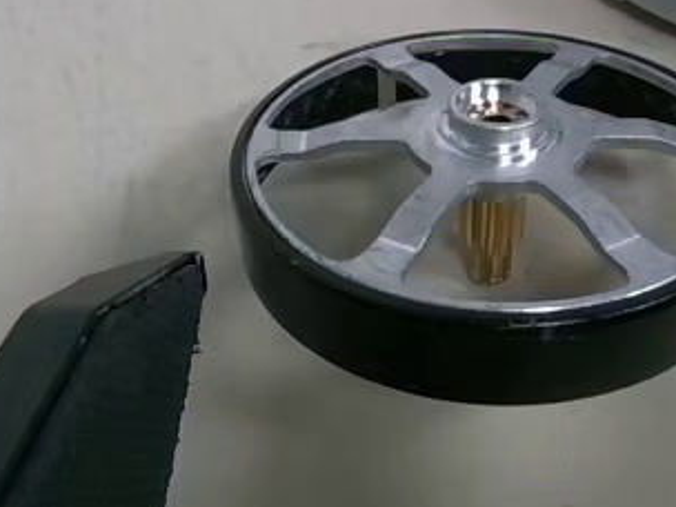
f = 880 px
### What's the as-the-crow-flies distance from the spoked rotor at (496, 216) to the spot at pixel (21, 21)?
about 11.5 cm

### Length of the straight line joining the spot at pixel (310, 101) and the spot at pixel (190, 90)?
about 3.5 cm

### How far is the spot at pixel (408, 388) located from the spot at pixel (118, 410)?
about 4.8 cm

### Estimate the extra distance from the camera to the spot at pixel (21, 21) compared with the spot at pixel (310, 101).
about 3.8 cm

### Depth estimate for the spoked rotor at (496, 216), please.
about 14.1 cm

### Quick one: depth of the spot at pixel (408, 388)?
about 11.7 cm

### In three-dimensional space, how far apart are the spot at pixel (614, 67) and the spot at pixel (485, 143)?
about 4.3 cm

